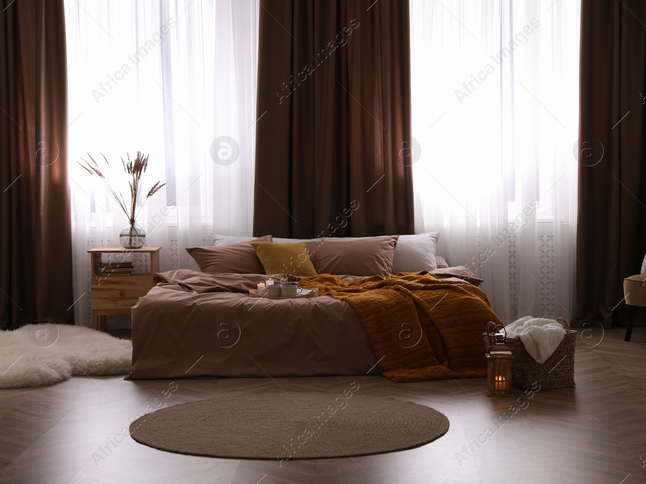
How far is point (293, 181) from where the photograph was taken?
4529 millimetres

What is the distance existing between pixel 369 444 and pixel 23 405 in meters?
1.57

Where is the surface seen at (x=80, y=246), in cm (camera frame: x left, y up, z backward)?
(187, -4, -456)

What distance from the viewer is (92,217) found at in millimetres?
4546

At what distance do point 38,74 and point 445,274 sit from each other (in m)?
3.29

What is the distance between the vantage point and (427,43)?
4.53 m

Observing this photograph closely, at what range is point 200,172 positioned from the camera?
4.55 m

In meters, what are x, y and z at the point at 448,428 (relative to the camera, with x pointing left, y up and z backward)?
(-0.48, -0.72, -2.29)

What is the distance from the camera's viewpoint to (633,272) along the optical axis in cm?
440

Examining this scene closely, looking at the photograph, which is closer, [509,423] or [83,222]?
[509,423]

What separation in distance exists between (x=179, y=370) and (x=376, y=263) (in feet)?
4.93

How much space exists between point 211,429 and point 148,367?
87cm

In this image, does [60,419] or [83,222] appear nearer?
[60,419]

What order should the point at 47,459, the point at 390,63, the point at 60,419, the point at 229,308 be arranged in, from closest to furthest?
the point at 47,459 → the point at 60,419 → the point at 229,308 → the point at 390,63

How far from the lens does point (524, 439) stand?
2179mm

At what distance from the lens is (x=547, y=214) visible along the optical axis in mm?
4513

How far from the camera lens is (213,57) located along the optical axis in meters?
4.53

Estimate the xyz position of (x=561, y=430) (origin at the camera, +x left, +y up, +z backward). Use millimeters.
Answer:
(-905, -716, -2259)

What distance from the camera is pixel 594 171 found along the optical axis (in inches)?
172

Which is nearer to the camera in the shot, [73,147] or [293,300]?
[293,300]

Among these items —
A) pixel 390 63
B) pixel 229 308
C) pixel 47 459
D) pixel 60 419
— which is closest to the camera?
pixel 47 459

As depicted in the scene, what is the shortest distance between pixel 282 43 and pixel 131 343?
2.44 metres

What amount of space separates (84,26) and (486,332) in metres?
3.71
